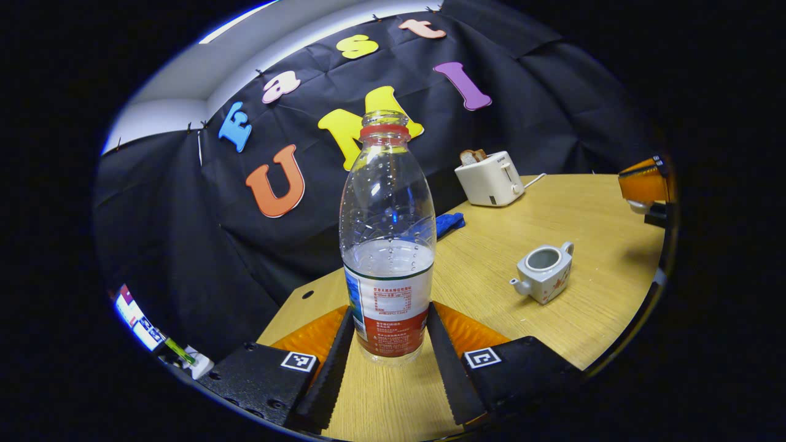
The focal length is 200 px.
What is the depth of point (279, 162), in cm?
66.0
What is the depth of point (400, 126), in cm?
9.9
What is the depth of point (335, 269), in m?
0.755
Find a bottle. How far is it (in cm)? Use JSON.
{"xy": [385, 215], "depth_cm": 9.4}
